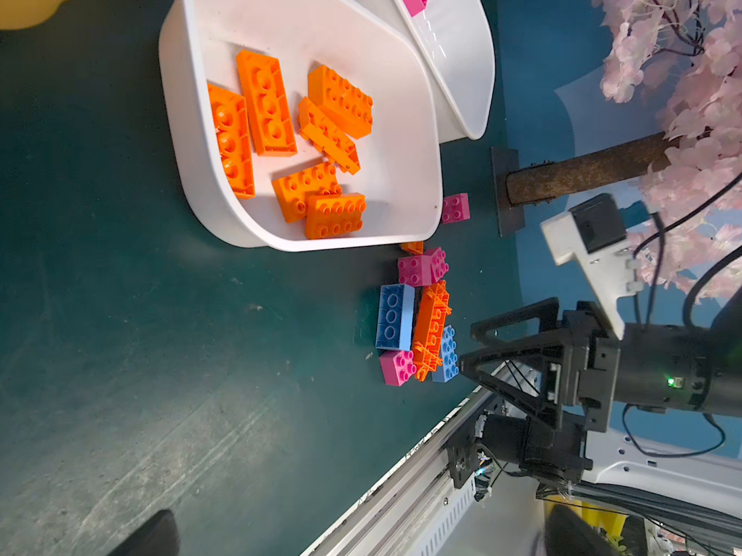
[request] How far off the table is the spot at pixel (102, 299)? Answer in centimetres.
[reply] 0.0 centimetres.
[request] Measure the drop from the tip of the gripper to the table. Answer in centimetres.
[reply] 17.5 centimetres.
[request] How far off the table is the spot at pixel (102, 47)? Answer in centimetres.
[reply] 0.0 centimetres.
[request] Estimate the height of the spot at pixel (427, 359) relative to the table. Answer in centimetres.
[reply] 1.8 centimetres.
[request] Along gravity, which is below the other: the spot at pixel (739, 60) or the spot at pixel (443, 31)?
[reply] The spot at pixel (443, 31).
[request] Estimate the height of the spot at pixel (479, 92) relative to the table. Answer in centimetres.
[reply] 5.2 centimetres.
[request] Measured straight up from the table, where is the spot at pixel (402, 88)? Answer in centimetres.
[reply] 4.5 centimetres.
